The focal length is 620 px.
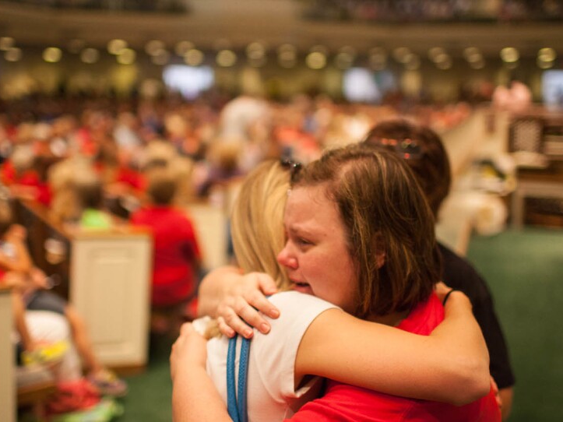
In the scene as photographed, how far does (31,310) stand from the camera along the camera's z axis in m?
3.87

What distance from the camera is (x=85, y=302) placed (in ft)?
15.5

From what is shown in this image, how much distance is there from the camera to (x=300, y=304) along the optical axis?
1182mm

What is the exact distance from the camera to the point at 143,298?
487cm

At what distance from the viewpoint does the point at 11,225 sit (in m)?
3.96

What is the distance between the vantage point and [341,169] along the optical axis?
1.23 metres

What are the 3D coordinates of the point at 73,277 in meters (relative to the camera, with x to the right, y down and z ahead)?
(-1.58, 0.51, 4.69)

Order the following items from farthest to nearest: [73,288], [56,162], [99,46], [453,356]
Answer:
1. [99,46]
2. [56,162]
3. [73,288]
4. [453,356]

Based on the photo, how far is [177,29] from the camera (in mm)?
27510

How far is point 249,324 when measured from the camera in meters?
1.21

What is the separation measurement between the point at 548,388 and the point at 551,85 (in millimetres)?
27314

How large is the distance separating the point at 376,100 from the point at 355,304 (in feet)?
99.9

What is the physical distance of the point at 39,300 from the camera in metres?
3.96

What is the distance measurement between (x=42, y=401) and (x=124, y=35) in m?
25.1

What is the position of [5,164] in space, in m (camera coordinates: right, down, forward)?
(-3.58, -0.60, 7.98)

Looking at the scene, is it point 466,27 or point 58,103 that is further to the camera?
point 466,27

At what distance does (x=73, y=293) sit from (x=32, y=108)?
779 centimetres

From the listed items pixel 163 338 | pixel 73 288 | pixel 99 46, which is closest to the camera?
pixel 73 288

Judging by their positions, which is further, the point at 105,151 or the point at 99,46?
the point at 99,46

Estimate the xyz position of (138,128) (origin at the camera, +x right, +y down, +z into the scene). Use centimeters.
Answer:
(-343, -198, 1489)

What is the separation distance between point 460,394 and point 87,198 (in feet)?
14.3

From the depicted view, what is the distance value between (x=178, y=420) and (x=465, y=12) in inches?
1229

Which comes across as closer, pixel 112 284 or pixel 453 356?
pixel 453 356
